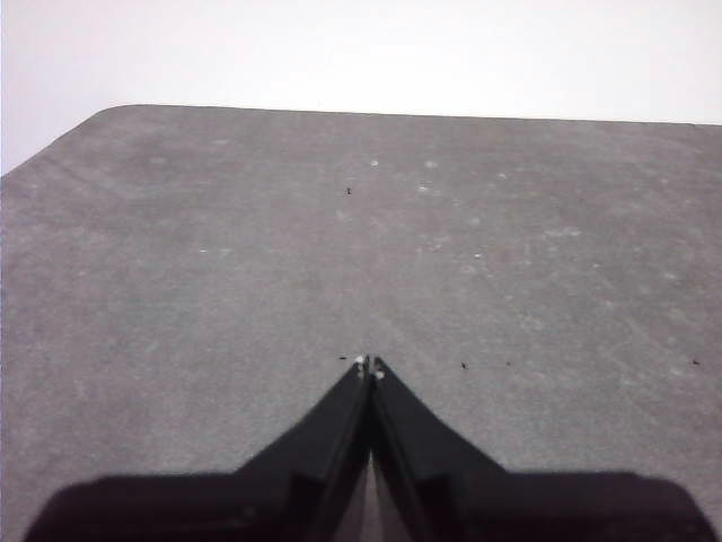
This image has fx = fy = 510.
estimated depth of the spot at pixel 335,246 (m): 0.425
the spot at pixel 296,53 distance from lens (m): 0.702
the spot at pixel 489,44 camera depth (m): 0.703
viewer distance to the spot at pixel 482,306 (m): 0.363
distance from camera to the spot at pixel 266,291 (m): 0.366
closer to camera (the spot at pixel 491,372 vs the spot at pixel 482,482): spot at pixel 482,482
